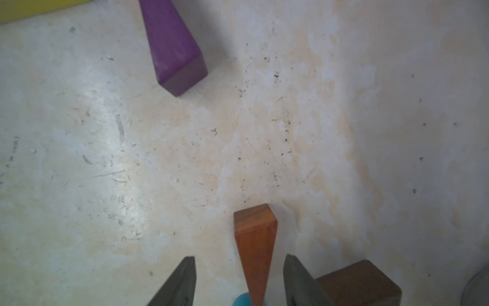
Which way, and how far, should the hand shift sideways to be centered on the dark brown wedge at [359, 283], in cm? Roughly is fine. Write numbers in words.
Right: nine centimetres.

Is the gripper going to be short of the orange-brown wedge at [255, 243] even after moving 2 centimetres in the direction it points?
Nope.

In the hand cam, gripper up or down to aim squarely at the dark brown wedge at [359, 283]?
Down.

